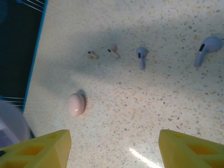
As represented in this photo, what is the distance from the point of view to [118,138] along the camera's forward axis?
216 mm

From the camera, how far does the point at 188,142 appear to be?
7.0 centimetres

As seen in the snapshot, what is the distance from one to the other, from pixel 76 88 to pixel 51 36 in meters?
0.292

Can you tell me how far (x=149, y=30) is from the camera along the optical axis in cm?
20.4

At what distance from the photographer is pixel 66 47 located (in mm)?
393

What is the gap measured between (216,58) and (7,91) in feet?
2.504

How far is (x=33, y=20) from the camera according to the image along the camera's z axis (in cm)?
63.1

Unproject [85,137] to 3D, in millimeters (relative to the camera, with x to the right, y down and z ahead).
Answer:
(-55, 104, 275)

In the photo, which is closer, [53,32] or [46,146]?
[46,146]

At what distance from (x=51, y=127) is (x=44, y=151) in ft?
1.199

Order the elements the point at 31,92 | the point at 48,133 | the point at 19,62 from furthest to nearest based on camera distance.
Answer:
1. the point at 19,62
2. the point at 31,92
3. the point at 48,133

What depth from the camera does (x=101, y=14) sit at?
294 mm

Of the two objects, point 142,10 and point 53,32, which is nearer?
point 142,10

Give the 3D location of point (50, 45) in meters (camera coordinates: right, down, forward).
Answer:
(-0.225, -0.145, 0.492)

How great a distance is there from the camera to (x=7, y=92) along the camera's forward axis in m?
0.624

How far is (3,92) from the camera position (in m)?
0.611

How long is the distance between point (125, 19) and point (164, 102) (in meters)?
0.160

